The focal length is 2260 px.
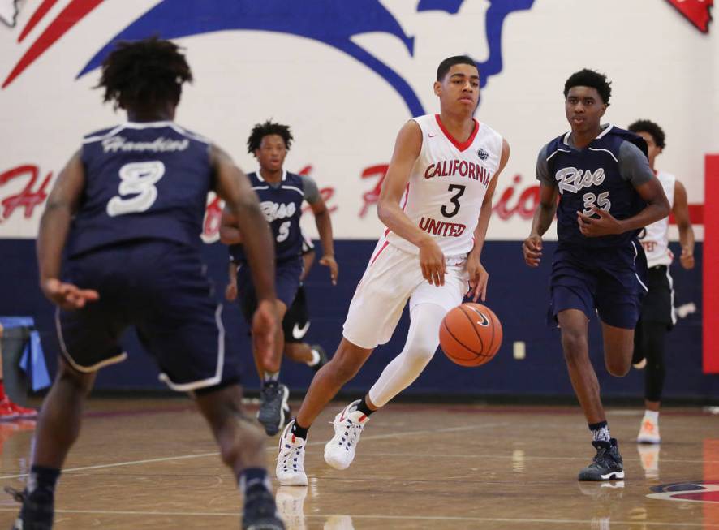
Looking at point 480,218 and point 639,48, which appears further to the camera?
point 639,48

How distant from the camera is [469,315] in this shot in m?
11.2

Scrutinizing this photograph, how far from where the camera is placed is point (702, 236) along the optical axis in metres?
22.9

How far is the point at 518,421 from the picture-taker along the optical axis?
20201mm

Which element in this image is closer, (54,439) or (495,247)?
(54,439)

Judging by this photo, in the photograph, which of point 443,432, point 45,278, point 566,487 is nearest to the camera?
point 45,278

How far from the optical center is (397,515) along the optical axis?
9.45 meters

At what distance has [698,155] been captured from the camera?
22999 millimetres

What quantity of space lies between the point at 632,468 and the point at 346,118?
11947 mm

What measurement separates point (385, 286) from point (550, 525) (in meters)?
2.56

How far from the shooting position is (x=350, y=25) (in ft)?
80.0

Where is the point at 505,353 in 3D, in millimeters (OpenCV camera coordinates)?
(1531, 930, 23805)

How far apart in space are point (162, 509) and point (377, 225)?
14.6 m

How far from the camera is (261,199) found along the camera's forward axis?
1761 cm

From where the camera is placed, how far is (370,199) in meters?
24.2

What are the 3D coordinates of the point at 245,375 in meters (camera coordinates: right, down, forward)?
(-1.24, 1.20, 24.65)

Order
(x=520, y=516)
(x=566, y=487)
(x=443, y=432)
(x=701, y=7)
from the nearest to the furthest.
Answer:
1. (x=520, y=516)
2. (x=566, y=487)
3. (x=443, y=432)
4. (x=701, y=7)

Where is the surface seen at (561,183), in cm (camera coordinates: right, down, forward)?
(113, -46, 1273)

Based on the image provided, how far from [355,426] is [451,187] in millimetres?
1304

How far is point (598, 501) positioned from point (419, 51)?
46.8ft

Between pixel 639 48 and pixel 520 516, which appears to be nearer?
pixel 520 516

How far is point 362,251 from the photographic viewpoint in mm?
24185

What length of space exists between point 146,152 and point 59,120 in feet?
60.0
